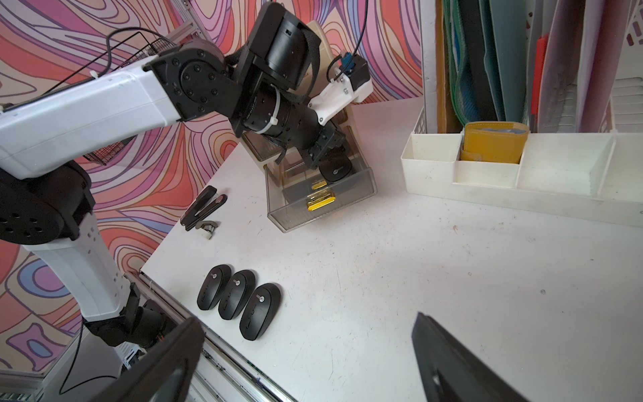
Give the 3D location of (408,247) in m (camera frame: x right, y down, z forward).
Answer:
(0.177, 0.079, 0.407)

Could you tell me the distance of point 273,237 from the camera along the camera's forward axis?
549 mm

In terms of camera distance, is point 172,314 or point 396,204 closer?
point 396,204

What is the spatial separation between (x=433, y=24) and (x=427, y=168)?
200mm

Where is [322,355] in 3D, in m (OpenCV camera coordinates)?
(0.018, 0.231, 0.359)

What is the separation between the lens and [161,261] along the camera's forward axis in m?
0.669

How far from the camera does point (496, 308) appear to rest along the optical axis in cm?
31.0

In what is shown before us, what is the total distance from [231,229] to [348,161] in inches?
15.37

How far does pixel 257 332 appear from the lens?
1.337 ft

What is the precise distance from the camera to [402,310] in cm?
35.2

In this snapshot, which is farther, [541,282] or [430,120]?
[430,120]

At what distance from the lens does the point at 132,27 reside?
63.5 centimetres

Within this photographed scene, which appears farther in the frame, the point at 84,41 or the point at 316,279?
the point at 84,41

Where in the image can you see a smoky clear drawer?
[320,208]

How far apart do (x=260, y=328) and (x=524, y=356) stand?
0.379 m

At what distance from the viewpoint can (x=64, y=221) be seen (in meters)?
0.287

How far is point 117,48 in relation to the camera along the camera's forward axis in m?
0.626

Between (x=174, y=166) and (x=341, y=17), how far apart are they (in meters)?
0.686
